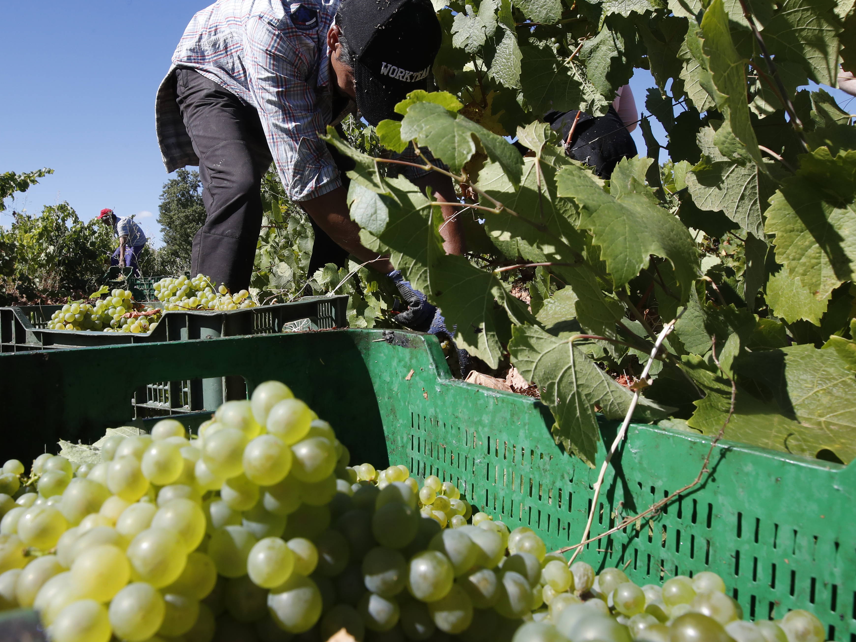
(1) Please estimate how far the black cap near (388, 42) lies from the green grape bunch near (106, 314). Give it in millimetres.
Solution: It's about 663 millimetres.
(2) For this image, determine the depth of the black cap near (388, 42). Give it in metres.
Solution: The camera is 1.344 metres from the black cap near (388, 42).
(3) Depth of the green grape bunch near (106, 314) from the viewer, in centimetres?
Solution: 150.3 centimetres.
